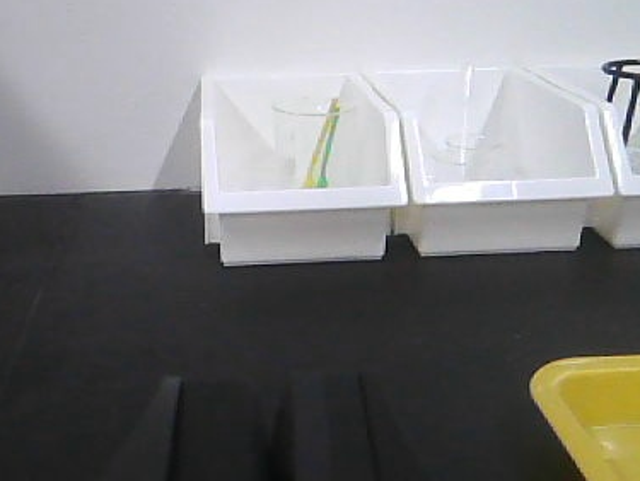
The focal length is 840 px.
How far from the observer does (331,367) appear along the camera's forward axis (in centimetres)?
52.2

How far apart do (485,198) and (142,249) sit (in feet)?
0.915

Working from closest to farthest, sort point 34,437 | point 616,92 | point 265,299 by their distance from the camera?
point 34,437 → point 265,299 → point 616,92

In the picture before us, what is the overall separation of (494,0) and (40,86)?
44.7 centimetres

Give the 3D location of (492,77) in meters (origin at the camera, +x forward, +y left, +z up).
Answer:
(0.846, -0.170, 0.161)

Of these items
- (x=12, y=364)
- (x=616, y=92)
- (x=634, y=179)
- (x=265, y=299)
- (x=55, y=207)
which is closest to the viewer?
(x=12, y=364)

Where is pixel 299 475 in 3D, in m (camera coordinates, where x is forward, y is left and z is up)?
(0.091, 0.002, -0.025)

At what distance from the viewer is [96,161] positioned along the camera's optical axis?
32.73 inches

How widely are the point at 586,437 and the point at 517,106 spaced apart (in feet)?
1.537

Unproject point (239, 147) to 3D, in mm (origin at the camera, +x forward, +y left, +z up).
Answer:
(812, 78, 90)

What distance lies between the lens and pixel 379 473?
3.66 inches

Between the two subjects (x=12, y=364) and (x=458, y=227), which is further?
(x=458, y=227)

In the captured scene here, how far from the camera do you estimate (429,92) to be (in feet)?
2.762

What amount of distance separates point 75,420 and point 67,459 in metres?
0.035

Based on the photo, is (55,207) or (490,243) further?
(55,207)

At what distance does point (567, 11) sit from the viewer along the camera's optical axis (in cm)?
84.3

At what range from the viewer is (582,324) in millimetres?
580

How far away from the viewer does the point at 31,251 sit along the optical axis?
0.692 m

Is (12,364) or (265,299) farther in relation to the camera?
(265,299)

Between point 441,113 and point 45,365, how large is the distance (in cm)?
48.6

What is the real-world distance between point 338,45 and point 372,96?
127 mm

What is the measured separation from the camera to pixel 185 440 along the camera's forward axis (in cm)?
9.8

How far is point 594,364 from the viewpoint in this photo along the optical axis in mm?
464
